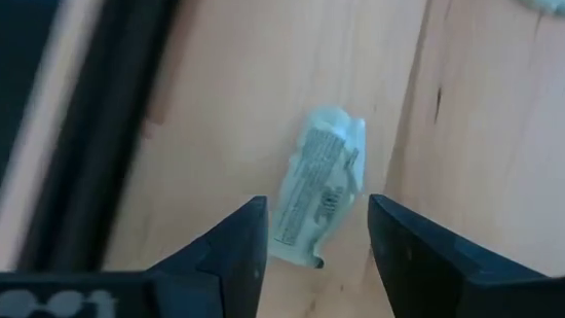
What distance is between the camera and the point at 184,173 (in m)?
0.13

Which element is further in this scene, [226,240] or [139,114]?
[139,114]

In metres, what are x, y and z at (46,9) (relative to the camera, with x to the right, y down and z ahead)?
(-0.095, -0.060, 0.134)

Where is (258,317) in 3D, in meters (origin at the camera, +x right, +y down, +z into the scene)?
(-0.009, 0.058, 0.122)

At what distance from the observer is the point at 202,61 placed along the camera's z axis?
131 mm

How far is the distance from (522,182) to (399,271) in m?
0.07

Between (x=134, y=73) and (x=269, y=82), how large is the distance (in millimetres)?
49

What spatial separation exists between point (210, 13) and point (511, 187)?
13.4 cm

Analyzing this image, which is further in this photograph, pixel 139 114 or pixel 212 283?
pixel 139 114

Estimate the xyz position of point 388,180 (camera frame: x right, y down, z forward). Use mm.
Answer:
(40, 8, 124)

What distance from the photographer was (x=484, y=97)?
125 mm

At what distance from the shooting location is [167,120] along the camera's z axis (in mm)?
129

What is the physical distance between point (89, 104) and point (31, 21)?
0.05m

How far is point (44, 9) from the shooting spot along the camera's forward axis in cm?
13.4

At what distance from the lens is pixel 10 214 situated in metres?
0.11

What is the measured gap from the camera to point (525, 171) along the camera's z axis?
122mm

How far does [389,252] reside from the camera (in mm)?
88

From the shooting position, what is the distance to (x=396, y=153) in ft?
0.41

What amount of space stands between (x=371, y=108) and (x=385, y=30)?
32 millimetres

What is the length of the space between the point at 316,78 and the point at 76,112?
8.6 centimetres
